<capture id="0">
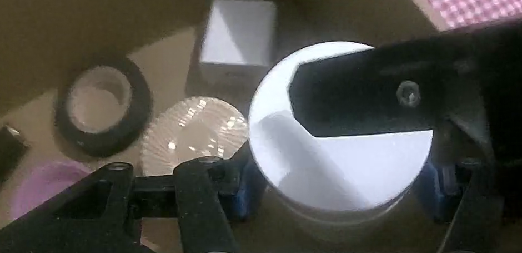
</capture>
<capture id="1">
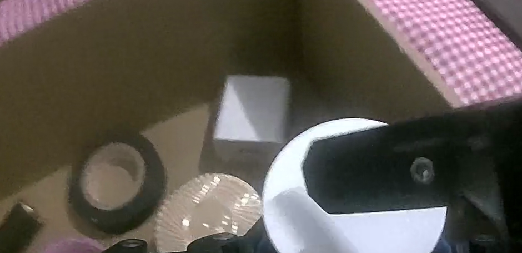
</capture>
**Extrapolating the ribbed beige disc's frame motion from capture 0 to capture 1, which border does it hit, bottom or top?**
bottom

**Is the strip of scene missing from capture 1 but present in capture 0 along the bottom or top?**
bottom

